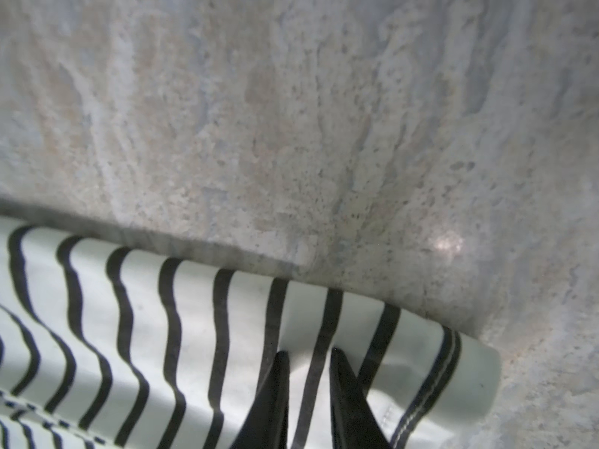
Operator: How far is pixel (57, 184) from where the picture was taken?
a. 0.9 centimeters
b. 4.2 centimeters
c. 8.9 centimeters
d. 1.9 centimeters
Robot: c. 8.9 centimeters
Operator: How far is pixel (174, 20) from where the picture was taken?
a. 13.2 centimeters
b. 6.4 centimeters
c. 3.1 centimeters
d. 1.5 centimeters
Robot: b. 6.4 centimeters
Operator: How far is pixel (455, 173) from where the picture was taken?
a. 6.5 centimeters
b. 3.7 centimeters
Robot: a. 6.5 centimeters
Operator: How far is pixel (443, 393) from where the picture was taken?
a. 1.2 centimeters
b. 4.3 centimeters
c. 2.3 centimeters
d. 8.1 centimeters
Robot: d. 8.1 centimeters
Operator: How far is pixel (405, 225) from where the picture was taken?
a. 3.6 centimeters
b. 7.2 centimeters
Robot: b. 7.2 centimeters
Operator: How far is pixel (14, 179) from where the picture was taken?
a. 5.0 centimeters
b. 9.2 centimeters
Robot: b. 9.2 centimeters
